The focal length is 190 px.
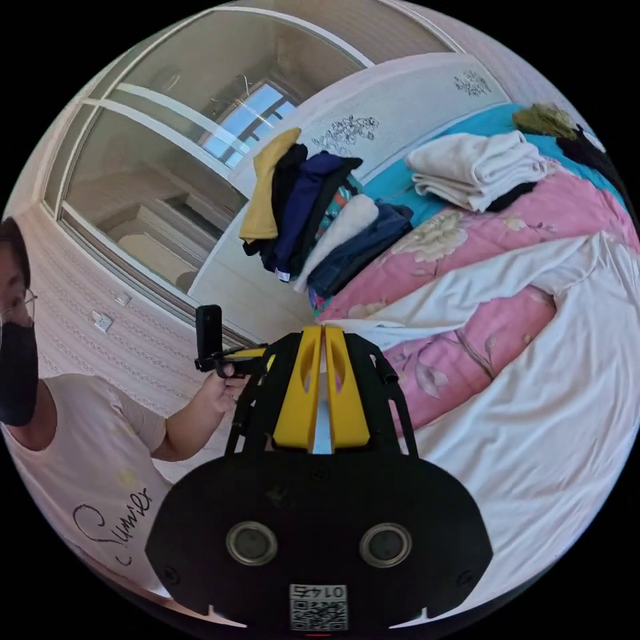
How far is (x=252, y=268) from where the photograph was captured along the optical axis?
1.269m

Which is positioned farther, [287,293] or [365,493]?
[287,293]

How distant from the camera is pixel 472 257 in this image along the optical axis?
278 mm

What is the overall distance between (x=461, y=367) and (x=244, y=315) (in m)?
1.587

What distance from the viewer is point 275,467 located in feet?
0.149

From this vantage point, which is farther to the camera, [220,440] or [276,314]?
[276,314]

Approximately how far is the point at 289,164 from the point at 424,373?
0.545 meters

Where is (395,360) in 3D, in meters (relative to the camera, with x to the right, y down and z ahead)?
(0.136, 0.058, 0.309)

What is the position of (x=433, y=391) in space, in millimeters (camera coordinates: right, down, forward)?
(174, 96, 240)

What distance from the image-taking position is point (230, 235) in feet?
3.553

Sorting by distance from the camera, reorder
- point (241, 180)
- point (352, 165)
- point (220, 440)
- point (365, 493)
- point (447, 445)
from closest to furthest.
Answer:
point (365, 493), point (447, 445), point (352, 165), point (241, 180), point (220, 440)

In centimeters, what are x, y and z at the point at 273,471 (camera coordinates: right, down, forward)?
(-1.3, 4.2, 4.4)

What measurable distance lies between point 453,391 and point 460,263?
24.2 centimetres

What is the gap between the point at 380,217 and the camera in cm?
44.4

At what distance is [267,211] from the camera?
1.362ft

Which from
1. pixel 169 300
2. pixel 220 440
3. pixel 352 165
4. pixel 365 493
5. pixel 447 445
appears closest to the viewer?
pixel 365 493

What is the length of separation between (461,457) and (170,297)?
1.855 meters

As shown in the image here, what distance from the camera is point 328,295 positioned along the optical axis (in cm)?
56.8

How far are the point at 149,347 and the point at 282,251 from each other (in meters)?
1.329

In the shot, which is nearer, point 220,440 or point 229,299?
point 220,440

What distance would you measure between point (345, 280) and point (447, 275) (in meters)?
0.308

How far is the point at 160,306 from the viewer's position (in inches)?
49.14

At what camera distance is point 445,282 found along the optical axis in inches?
10.48
